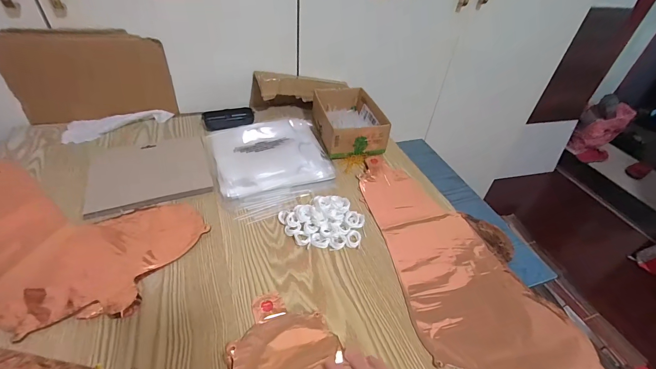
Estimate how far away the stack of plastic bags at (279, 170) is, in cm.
62.2
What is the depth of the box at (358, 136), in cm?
69.5
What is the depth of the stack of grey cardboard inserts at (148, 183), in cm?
55.6
